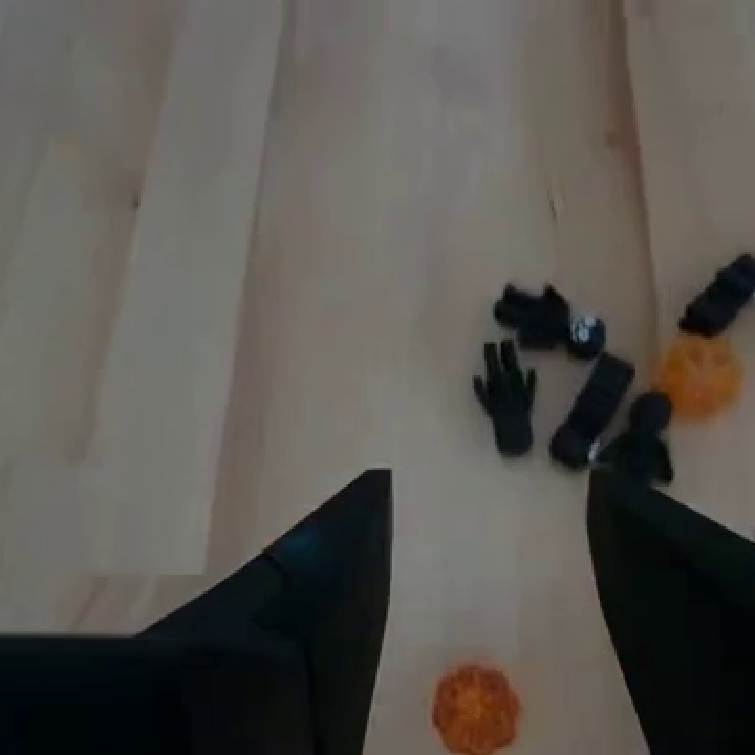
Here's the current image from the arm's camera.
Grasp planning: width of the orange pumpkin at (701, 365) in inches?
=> 0.9 inches
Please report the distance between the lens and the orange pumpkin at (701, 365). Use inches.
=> 7.7 inches
